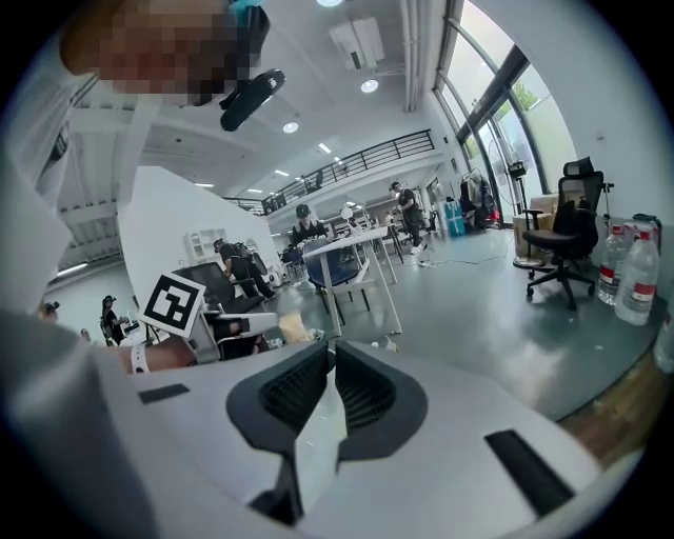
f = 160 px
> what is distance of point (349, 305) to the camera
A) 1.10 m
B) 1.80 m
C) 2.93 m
B)
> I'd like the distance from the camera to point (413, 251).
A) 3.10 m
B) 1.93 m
A)
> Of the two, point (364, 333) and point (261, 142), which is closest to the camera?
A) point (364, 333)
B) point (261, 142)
A)
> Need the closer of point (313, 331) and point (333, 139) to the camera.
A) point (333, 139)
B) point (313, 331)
B)
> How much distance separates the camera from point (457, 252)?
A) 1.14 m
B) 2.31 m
B)
